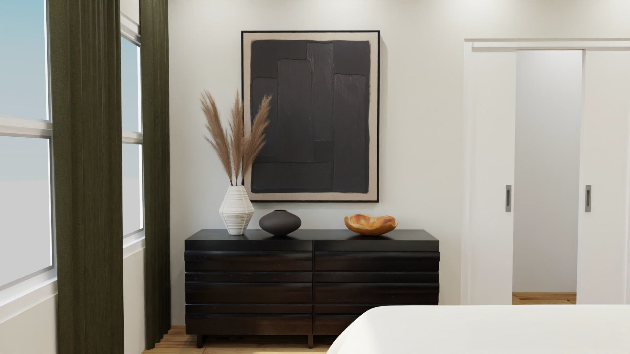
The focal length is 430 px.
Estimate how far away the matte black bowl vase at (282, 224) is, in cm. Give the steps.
Endpoints: (258, 223), (301, 223)
Actual size ≈ 29.2 cm
Size in pixels = 301 − 258 = 43 px
Depth = focal length × actual size ÷ size in pixels = 430 × 29.2 ÷ 43 = 292.0 cm
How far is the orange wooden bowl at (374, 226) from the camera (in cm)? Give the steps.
Endpoints: (343, 220), (397, 223)
Actual size ≈ 37.6 cm
Size in pixels = √((397 − 343)² + (223 − 220)²) = 54 px
Depth = focal length × actual size ÷ size in pixels = 430 × 37.6 ÷ 54 = 299.4 cm
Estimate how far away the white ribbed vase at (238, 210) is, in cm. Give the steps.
Endpoints: (245, 188), (227, 231)
Actual size ≈ 32.3 cm
Size in pixels = √((245 − 227)² + (231 − 188)²) = 47 px
Depth = focal length × actual size ÷ size in pixels = 430 × 32.3 ÷ 47 = 295.5 cm
